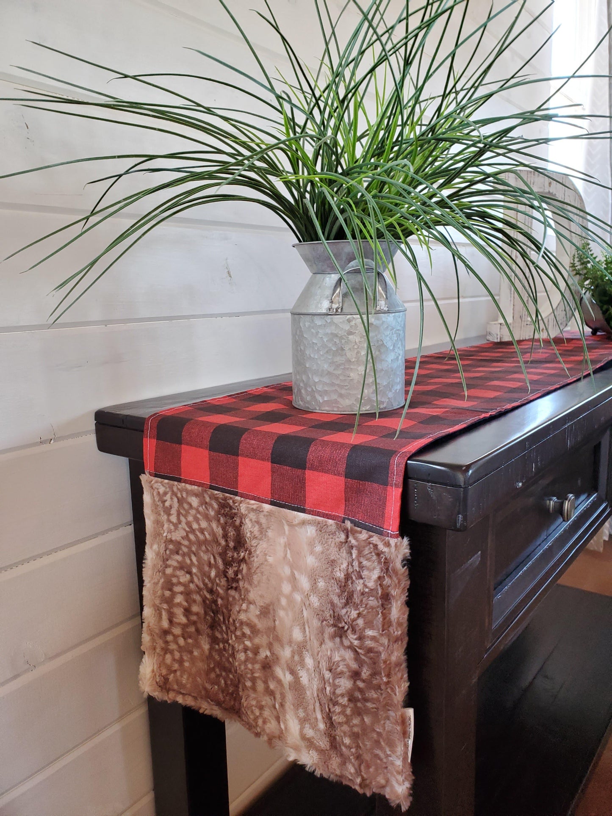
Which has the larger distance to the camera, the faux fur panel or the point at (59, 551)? the point at (59, 551)
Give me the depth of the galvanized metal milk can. roughly 107.5 cm
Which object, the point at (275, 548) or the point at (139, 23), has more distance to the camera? the point at (139, 23)
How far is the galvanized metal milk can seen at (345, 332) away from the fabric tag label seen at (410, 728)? roughly 46.2 cm
